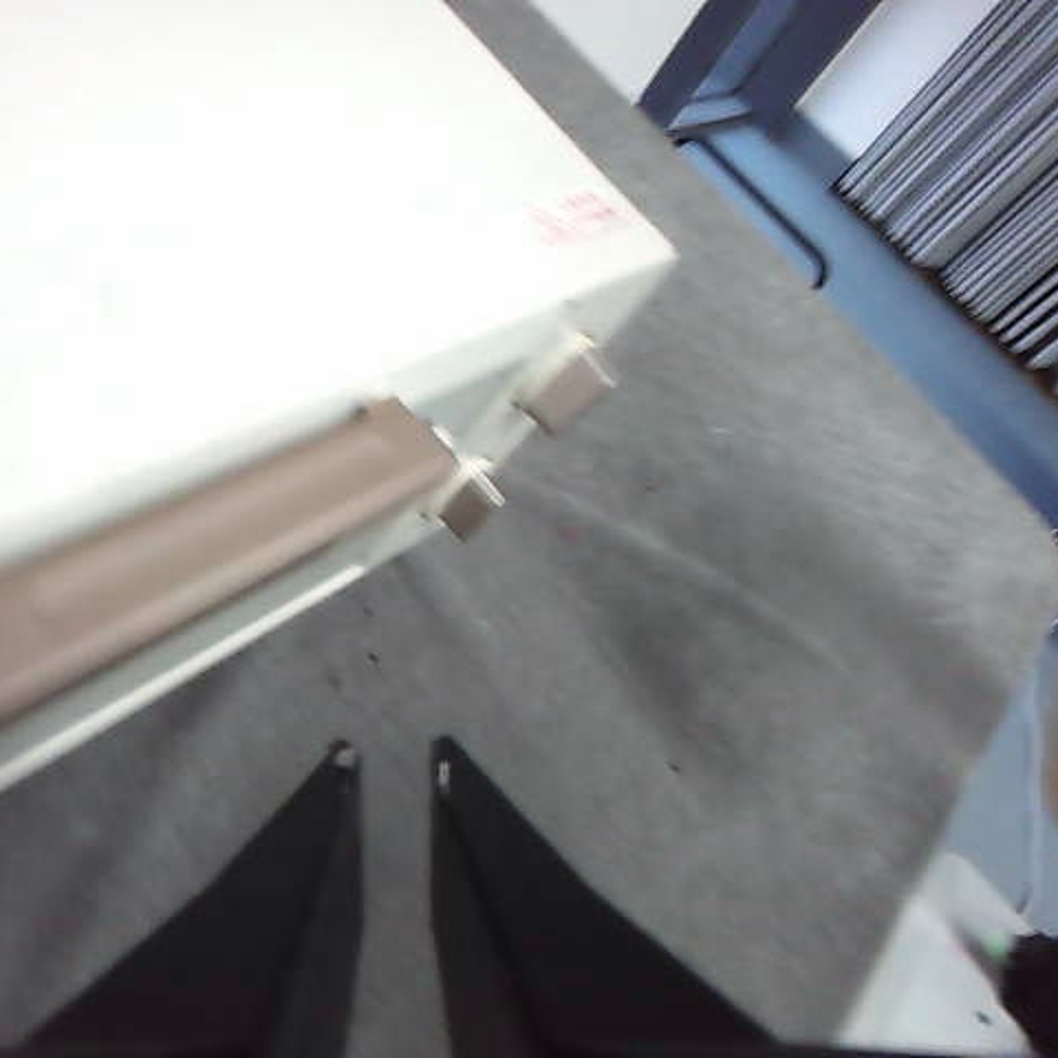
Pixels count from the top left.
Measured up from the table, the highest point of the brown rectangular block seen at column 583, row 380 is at 16.4 cm.
